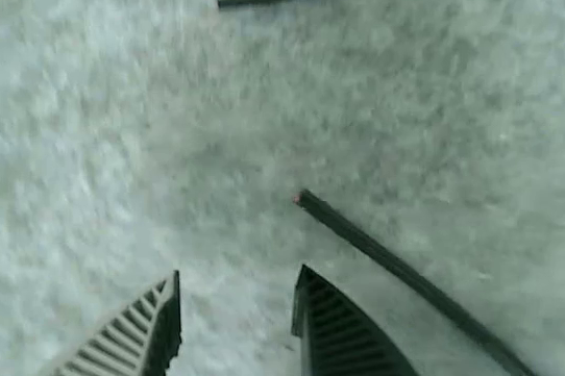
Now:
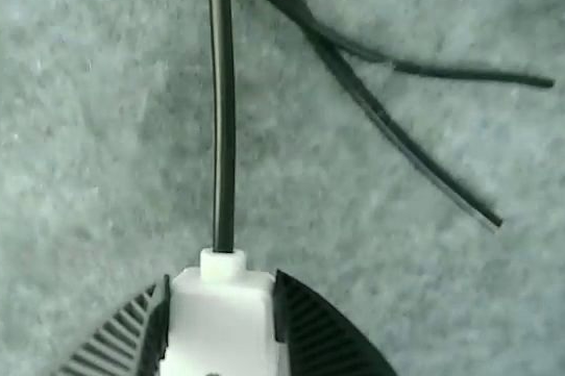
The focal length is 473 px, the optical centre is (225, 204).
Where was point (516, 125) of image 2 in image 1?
out of view
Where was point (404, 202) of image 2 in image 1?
out of view
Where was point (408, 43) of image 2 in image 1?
out of view
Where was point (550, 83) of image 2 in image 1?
out of view
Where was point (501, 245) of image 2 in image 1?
out of view
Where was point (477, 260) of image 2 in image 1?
out of view
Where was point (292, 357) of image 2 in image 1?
on the gripper
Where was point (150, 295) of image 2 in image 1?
on the gripper
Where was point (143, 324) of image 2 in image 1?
on the gripper
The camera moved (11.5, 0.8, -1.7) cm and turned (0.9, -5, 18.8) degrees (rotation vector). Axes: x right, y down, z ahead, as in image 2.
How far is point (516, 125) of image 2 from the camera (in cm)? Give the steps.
Same point in image 1: out of view, so can't triangulate
Depth by eye ≈ 13.5 cm
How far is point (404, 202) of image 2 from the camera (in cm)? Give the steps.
Same point in image 1: out of view, so can't triangulate
Depth by eye ≈ 14.0 cm
